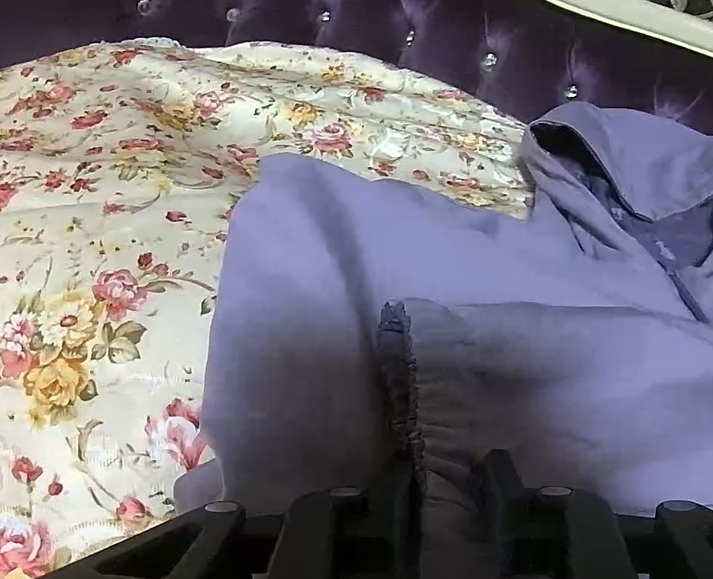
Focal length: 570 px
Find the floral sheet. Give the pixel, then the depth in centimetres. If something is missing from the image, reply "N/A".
[37, 255], 20.6 centimeters
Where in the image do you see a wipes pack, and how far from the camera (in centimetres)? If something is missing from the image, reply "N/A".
N/A
